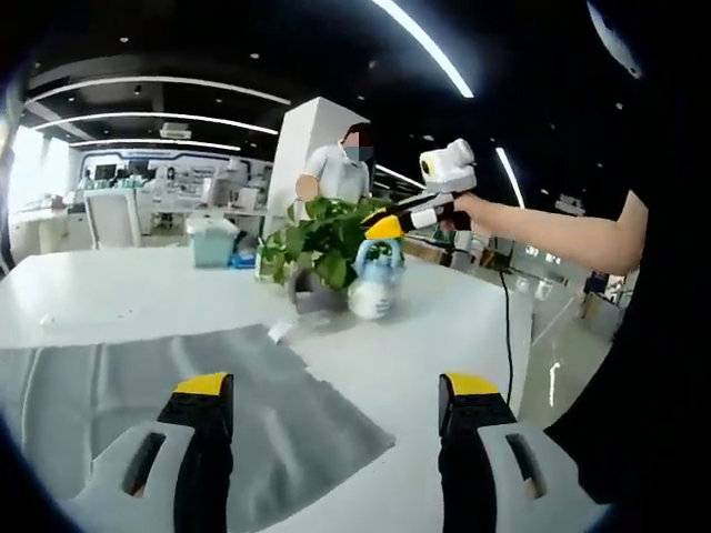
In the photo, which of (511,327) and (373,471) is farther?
(511,327)

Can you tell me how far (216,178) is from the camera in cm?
287.3

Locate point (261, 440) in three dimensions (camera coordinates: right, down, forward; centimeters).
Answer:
(-9.4, 19.4, 20.5)

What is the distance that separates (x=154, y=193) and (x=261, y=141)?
3268 millimetres

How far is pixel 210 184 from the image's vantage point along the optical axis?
2.942 metres

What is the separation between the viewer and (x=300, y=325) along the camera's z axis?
0.481 meters

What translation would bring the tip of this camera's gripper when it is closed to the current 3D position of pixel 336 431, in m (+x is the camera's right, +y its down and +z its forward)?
(-0.008, 0.149, 0.118)

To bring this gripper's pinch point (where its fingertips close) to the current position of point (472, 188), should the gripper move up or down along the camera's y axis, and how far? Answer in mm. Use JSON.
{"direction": "up", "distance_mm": 166}

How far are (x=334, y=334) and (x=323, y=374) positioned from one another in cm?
13.2

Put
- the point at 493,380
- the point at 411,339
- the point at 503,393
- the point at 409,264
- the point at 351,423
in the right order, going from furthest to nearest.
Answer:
1. the point at 409,264
2. the point at 411,339
3. the point at 493,380
4. the point at 503,393
5. the point at 351,423

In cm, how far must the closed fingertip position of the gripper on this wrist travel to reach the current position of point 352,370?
27.4

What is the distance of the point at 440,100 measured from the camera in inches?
88.37

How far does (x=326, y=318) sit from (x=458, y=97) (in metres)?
3.042

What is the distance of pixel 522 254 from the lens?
472.4 centimetres

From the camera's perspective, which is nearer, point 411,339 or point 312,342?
point 312,342

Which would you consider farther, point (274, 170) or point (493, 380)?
point (274, 170)

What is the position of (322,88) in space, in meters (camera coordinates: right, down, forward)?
(-0.305, -2.558, 2.578)

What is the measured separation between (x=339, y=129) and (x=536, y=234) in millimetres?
3519

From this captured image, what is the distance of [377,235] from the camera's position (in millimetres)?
315

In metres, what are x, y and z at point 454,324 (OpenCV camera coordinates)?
(0.317, 0.157, 0.612)

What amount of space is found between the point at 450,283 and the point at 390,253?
64.9cm

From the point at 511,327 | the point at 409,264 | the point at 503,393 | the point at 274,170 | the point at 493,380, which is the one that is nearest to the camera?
the point at 503,393

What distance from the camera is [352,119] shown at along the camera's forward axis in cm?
313.6

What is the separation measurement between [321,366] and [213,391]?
0.995ft

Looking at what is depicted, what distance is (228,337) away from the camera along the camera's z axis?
1.259 ft

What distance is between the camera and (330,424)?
0.252m

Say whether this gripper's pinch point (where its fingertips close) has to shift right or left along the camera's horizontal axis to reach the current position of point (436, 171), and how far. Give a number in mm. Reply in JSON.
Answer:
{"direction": "right", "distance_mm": 128}
